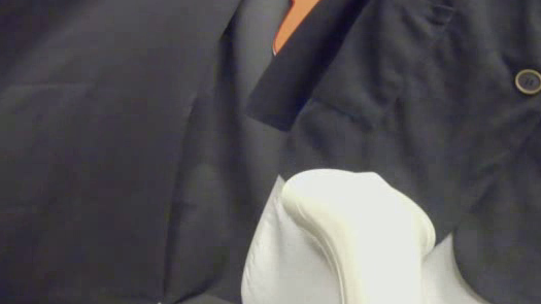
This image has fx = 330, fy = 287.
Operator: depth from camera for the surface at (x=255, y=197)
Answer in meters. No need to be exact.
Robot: 0.99 meters
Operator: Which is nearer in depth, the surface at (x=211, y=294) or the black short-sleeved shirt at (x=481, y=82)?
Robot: the black short-sleeved shirt at (x=481, y=82)
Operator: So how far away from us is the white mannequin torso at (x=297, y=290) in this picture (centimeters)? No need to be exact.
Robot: 28 centimeters
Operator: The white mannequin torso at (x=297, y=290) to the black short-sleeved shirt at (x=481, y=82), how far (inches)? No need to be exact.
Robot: 10 inches
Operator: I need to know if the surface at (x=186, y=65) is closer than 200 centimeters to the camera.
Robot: yes
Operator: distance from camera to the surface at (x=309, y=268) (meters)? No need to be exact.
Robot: 0.27 meters
